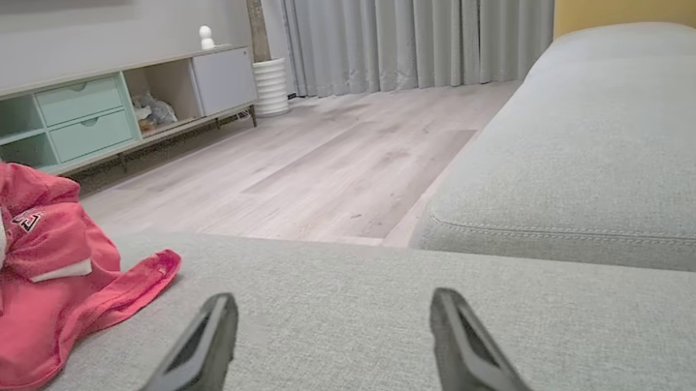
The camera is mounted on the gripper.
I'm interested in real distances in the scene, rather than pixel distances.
How far is the point at (76, 122) from the point at (271, 166)? No need to be exact.
=> about 0.9 metres
Camera-wise, the TV cabinet at (75, 120) or the point at (217, 313), which is closer?
=> the point at (217, 313)
I want to know how far the point at (76, 122) is from the camera. No need to be exact.
=> about 2.1 metres
